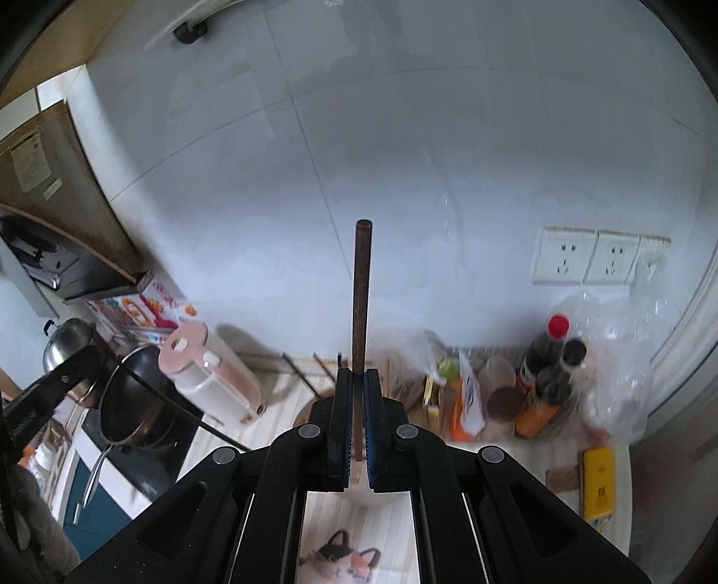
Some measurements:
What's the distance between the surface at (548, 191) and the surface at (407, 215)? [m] 0.169 meters
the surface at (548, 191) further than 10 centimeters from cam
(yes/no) yes
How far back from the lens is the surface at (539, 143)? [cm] 20.0 centimeters
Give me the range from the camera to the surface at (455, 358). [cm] 38.4 centimeters
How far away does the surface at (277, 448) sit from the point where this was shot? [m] 0.063 meters
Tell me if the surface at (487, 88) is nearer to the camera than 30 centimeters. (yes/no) yes
